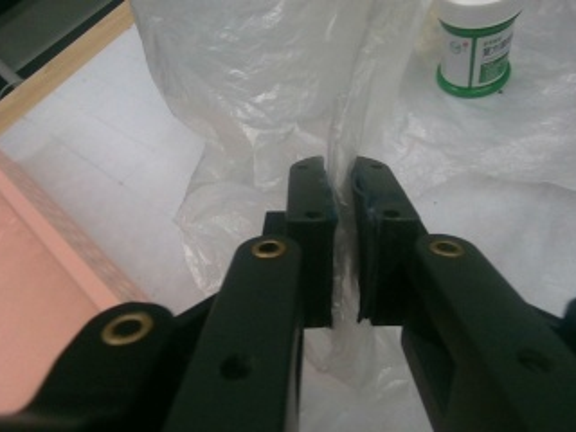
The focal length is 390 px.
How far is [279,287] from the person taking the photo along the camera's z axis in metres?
0.067

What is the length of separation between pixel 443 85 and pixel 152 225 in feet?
0.599

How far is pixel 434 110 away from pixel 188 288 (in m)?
0.161

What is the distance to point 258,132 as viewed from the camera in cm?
18.1

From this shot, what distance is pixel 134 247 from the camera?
0.731 feet

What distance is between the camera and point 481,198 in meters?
0.175

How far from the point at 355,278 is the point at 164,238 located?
150 millimetres

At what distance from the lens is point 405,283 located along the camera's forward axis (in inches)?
3.32

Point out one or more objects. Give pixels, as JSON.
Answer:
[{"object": "clear plastic bag", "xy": [276, 81]}]

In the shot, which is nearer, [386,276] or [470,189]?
[386,276]

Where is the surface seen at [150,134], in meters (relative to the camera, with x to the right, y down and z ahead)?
(-0.094, -0.056, 0.274)

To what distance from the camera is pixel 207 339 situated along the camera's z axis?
0.186ft

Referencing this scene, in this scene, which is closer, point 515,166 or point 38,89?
point 515,166

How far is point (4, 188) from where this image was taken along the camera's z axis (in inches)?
5.63

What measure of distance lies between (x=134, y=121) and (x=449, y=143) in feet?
0.707

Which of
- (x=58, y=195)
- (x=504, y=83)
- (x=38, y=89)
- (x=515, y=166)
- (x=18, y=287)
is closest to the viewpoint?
(x=515, y=166)

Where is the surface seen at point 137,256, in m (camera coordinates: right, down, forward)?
(-0.081, 0.022, 0.218)

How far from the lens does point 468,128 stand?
19.6cm
